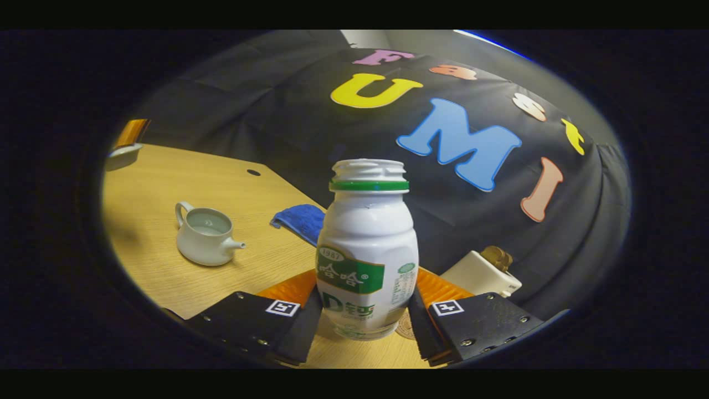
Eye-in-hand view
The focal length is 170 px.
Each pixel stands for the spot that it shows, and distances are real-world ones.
Q1. How far is pixel [363, 282] located from pixel [435, 105]? Answer in a sentence.
A1. I get 24.8 inches.

Q2. Determine whether pixel [446, 274] is positioned farther from the camera than pixel [306, 97].
A2. no

Q3. whats closer to the camera pixel [426, 307] or pixel [435, 105]
Tell me briefly.
A3. Pixel [426, 307], it seems.

Q4. From the camera, how far is pixel [378, 112]? Answer in a sentence.
A4. The depth is 18.7 inches.

Q5. Has pixel [365, 266] got more than 6 inches of space between it and the camera?
A5. no

Q6. I want to know how far pixel [363, 282] is from the camera. Tell me briefly.
A6. 3.2 inches.

Q7. Pixel [306, 97] is how far from pixel [365, 266]? Tell me briefly.
A7. Close to 30.3 inches.

Q8. How far does pixel [378, 112] sit from pixel [446, 274]? Tell me briefly.
A8. Looks like 25.0 inches.

